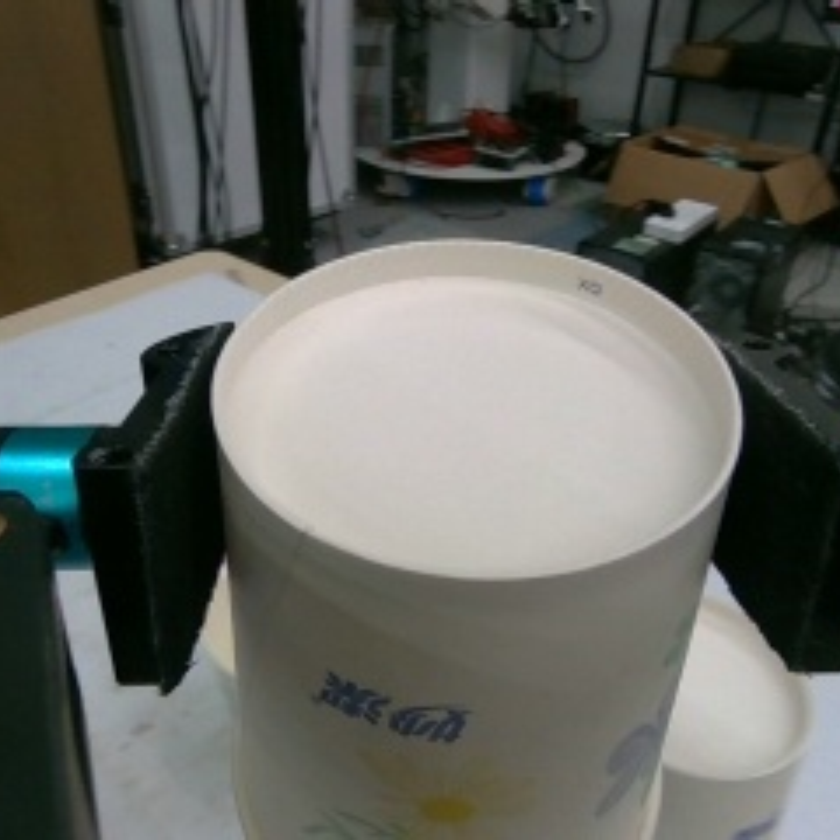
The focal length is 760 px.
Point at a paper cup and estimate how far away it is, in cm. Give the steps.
Location: (481, 411)
Endpoints: (229, 540), (712, 540)
Apparent size = 712 - 229 = 483 px
True size ≈ 5.3 cm
Depth = focal length · true size / apparent size = 760 · 5.3 / 483 = 8.3 cm
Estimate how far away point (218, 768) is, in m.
0.331
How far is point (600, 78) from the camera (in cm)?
326.3
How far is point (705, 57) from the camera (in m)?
2.796
